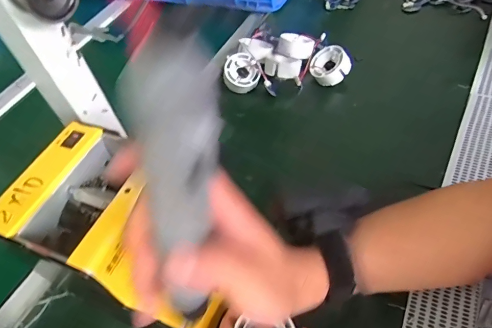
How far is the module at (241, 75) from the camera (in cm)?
59.3
